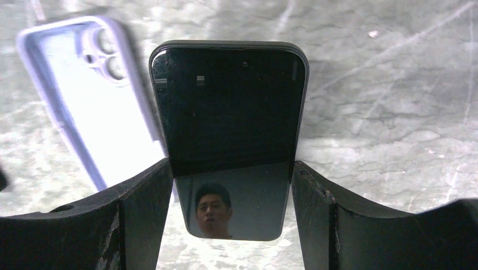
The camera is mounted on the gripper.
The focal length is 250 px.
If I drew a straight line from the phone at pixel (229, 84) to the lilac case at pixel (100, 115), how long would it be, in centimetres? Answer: Just about 13.0 cm.
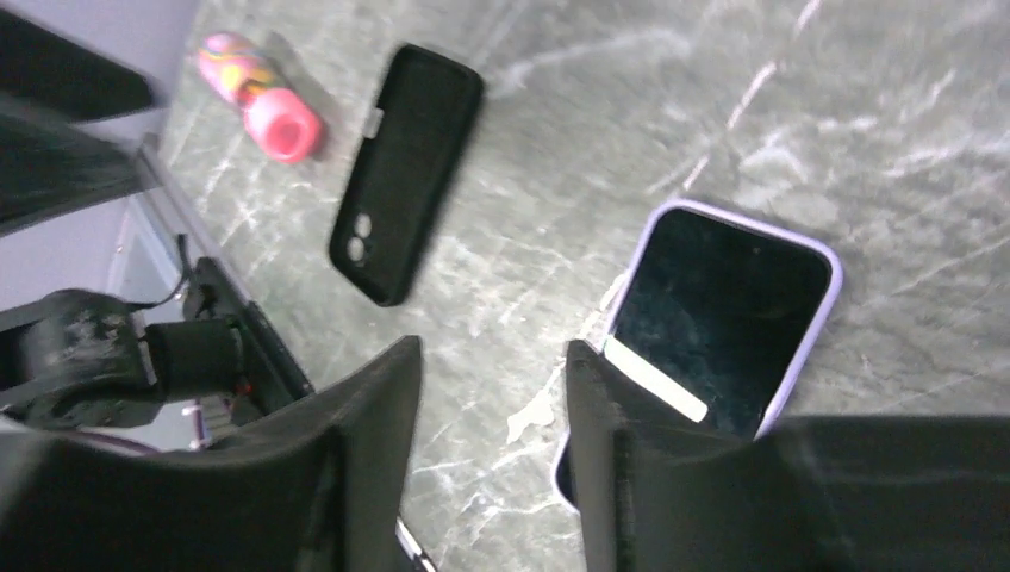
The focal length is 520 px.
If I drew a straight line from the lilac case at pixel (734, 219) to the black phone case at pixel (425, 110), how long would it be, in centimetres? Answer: Just about 19.2 cm.
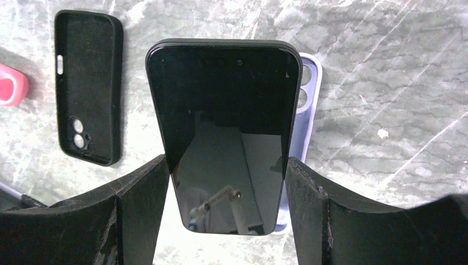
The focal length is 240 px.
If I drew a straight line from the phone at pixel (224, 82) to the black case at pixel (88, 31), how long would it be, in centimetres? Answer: Just about 20.0 cm.
